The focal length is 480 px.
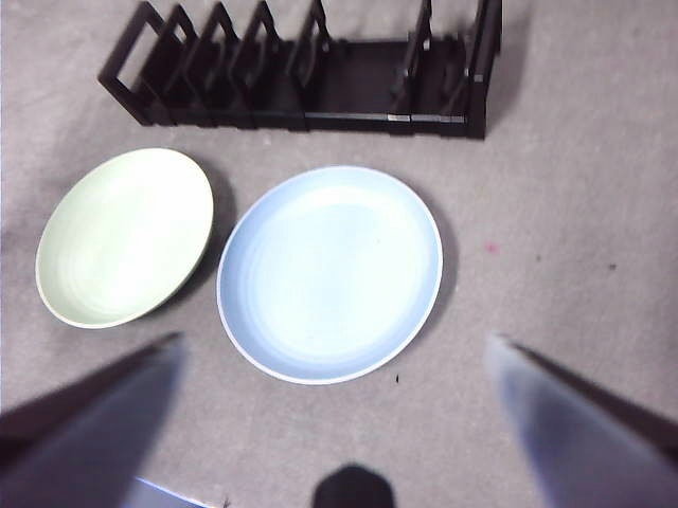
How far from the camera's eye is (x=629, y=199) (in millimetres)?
389

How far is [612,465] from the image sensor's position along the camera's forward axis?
3.46 inches

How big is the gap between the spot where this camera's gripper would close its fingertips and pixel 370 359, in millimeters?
258

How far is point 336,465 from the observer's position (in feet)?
1.188

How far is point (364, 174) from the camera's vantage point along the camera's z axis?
441 mm

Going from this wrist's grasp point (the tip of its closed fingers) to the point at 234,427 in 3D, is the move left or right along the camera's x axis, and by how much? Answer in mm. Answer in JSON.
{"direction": "left", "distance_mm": 93}

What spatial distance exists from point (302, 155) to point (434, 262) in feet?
0.633

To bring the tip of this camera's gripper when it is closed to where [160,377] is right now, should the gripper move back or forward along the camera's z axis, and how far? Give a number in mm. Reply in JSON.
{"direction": "back", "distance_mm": 20}

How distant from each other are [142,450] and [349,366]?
0.285m

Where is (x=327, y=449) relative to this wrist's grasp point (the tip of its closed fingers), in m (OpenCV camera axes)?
(-0.015, 0.126, 0.235)

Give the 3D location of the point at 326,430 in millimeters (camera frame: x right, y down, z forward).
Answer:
(-16, 140, 375)

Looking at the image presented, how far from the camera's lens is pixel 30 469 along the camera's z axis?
7.4 cm

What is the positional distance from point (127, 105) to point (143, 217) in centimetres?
13.6

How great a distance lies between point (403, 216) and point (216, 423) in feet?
0.789

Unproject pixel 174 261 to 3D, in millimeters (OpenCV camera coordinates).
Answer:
(-175, 10, 482)

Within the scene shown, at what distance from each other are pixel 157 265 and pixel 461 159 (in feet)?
1.043

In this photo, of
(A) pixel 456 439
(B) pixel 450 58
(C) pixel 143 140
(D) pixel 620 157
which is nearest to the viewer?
(A) pixel 456 439

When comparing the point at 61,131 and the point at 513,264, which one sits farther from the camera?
the point at 61,131

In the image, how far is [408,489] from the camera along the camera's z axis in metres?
0.343

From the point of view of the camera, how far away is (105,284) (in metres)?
0.492

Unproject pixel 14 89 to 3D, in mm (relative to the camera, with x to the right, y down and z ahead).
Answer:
(-473, -232, 678)

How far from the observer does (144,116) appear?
56.4 centimetres

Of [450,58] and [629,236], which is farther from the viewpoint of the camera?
[450,58]

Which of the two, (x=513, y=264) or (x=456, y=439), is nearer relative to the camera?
(x=456, y=439)

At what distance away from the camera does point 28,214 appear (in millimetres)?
566

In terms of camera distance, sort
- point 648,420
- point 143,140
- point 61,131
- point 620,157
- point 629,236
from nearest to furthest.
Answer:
point 648,420 → point 629,236 → point 620,157 → point 143,140 → point 61,131

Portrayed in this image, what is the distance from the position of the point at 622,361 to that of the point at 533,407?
0.278m
